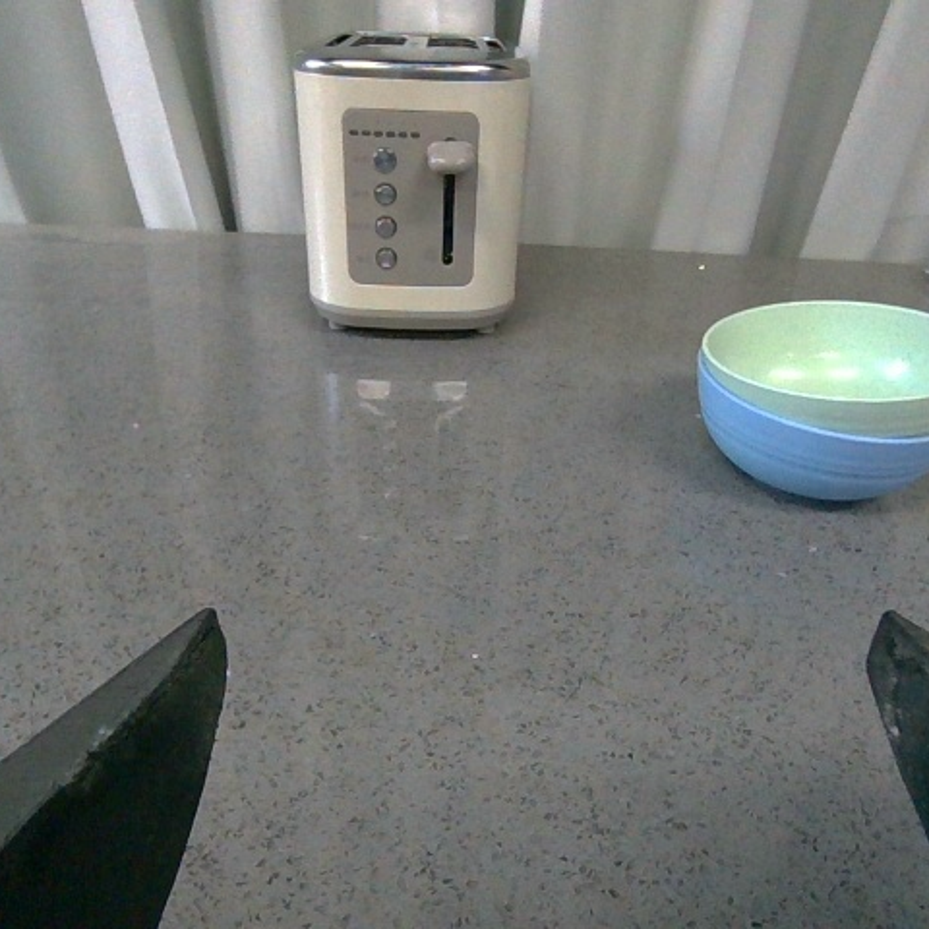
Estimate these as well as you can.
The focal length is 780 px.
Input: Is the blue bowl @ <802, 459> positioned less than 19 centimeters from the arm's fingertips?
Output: No
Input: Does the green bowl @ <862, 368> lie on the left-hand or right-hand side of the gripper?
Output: Right
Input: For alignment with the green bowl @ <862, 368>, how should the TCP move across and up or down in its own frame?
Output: 22.5 centimeters to the right / 10.3 centimeters down
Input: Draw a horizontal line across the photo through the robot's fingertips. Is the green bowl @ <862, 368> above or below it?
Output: Above
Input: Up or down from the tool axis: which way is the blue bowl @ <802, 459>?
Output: Down
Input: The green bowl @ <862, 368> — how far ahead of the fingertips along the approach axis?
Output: Approx. 34.8 centimeters
